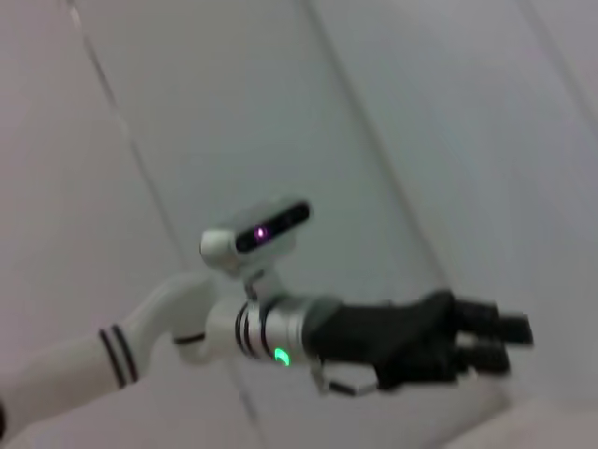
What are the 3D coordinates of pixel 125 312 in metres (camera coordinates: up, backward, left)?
(-0.114, -0.752, 0.237)

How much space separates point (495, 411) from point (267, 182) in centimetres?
52.0

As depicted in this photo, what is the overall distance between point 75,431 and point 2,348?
0.450ft

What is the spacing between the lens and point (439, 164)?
858mm

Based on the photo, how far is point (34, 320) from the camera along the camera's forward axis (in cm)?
72.3

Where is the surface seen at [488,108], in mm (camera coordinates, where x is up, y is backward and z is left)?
(150, -721, -231)

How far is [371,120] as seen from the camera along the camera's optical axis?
0.93 metres

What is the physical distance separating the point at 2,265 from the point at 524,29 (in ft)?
2.25

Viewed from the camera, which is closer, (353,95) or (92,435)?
(92,435)

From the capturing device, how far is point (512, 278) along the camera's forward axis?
2.676 feet

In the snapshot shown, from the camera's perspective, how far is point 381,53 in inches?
33.78

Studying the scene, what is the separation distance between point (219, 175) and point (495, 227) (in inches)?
15.89

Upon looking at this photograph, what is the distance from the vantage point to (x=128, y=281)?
76.3 centimetres

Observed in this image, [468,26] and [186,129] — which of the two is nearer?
[468,26]

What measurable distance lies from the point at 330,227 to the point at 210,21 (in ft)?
1.20

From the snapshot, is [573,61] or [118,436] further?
[118,436]

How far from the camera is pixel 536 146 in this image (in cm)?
67.5

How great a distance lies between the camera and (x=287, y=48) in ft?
2.96

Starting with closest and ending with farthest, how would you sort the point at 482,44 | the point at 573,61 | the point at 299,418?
the point at 573,61 < the point at 482,44 < the point at 299,418

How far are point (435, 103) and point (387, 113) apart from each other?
0.396 ft

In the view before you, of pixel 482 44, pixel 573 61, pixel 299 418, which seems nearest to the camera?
pixel 573 61

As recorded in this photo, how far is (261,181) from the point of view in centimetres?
84.6

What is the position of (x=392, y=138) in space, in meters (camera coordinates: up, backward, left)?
(0.144, -0.931, -0.144)
